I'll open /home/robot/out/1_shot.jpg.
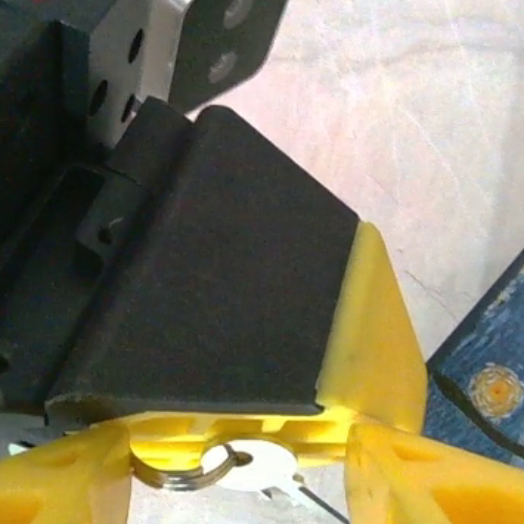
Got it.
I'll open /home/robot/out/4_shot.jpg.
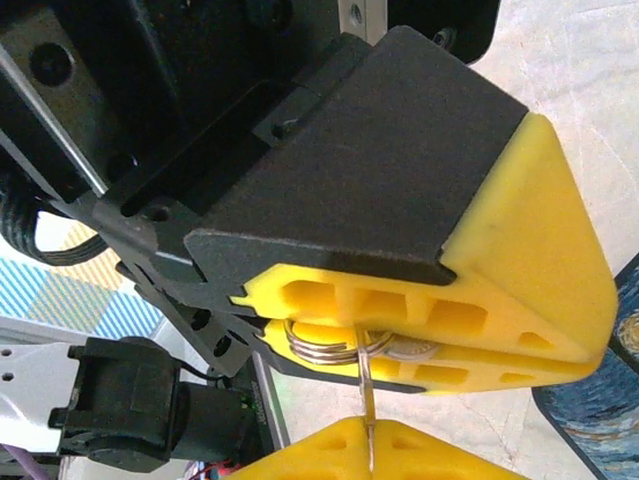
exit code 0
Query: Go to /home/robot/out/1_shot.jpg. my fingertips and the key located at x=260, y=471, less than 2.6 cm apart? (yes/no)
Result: yes
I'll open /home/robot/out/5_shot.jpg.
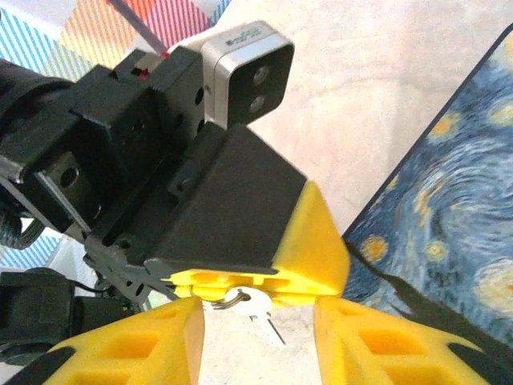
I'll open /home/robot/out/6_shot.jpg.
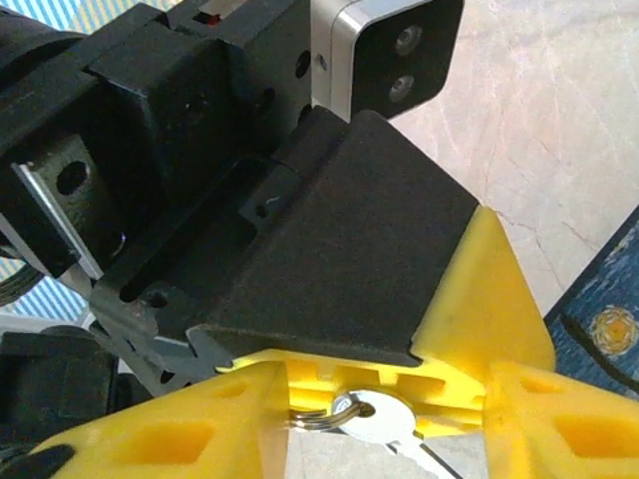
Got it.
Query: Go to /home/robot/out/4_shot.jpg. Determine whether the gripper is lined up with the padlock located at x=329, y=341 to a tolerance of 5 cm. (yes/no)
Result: yes
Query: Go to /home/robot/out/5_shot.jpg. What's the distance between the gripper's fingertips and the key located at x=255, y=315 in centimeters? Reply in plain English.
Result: The gap from the gripper tips to the key located at x=255, y=315 is around 3.7 cm.
